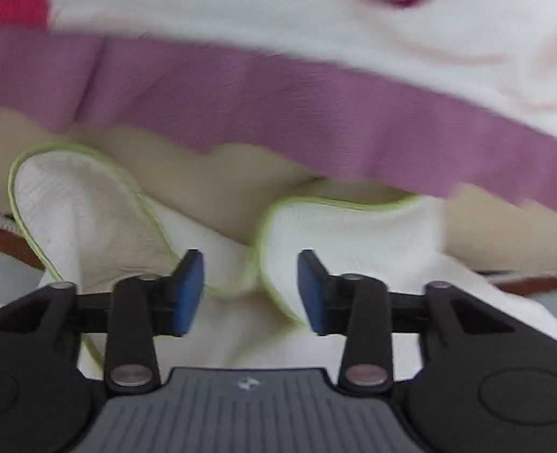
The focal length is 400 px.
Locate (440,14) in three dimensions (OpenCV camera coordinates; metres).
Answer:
(0.077, -0.093, 0.154)

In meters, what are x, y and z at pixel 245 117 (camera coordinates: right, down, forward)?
(-0.016, -0.052, 0.186)

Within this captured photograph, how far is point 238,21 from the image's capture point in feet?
0.504

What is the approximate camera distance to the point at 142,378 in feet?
0.206

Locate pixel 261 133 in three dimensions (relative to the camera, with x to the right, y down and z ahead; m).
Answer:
(-0.008, -0.045, 0.191)

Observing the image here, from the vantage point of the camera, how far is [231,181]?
216 mm

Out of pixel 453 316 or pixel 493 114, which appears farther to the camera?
pixel 493 114

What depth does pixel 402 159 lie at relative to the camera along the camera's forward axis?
0.671ft

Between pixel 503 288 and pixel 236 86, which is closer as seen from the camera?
pixel 236 86

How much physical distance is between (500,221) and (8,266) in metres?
0.318

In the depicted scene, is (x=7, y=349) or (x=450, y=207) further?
(x=450, y=207)

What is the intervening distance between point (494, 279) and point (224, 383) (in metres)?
0.295

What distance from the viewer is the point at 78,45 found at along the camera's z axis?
5.97 inches

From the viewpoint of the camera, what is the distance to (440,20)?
156mm

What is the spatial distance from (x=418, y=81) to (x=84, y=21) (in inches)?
6.24

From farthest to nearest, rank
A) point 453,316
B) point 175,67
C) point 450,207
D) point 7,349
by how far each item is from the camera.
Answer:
point 450,207 → point 175,67 → point 453,316 → point 7,349

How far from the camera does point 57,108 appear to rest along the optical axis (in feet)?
0.560

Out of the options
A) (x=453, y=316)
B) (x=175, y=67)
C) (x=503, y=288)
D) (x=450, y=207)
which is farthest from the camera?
(x=503, y=288)

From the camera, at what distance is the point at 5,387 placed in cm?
5.3

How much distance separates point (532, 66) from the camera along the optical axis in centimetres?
17.4

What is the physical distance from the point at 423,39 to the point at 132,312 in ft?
0.539

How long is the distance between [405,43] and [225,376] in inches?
6.34

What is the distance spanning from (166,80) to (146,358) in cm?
13.8
